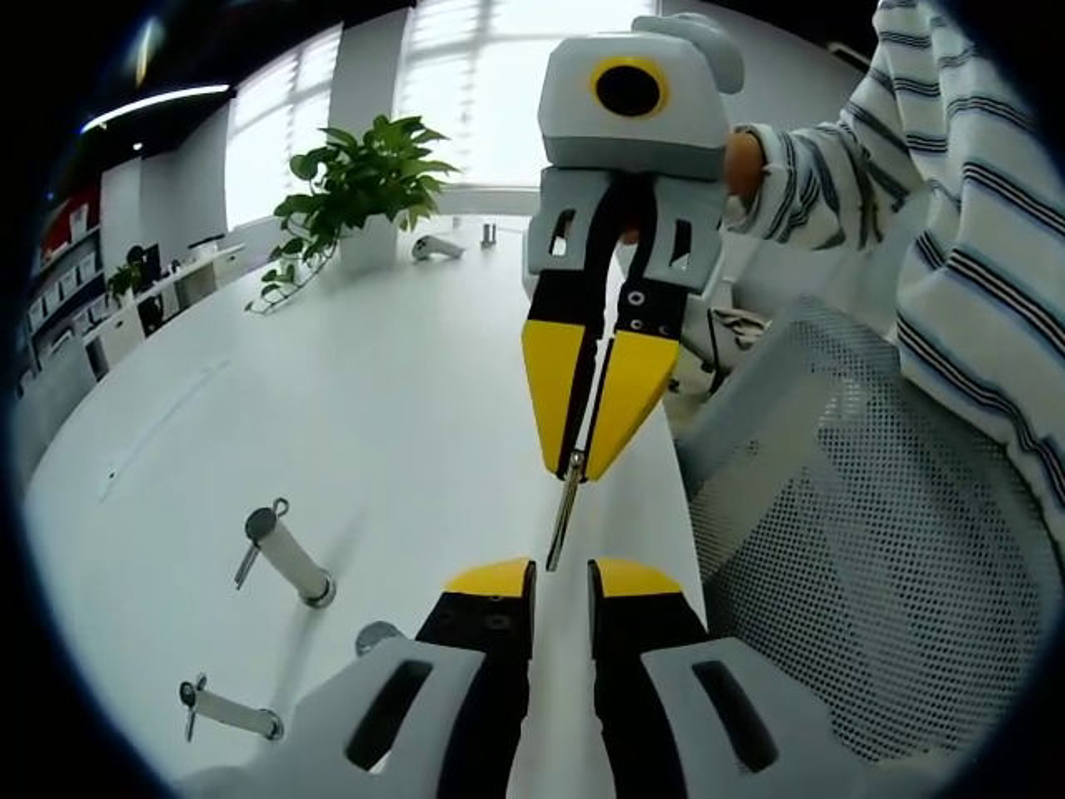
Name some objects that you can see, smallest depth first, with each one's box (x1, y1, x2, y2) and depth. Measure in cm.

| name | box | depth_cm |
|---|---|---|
| small metal cylinder | [245, 501, 336, 608] | 10.6 |
| green potted plant | [246, 115, 456, 313] | 51.6 |

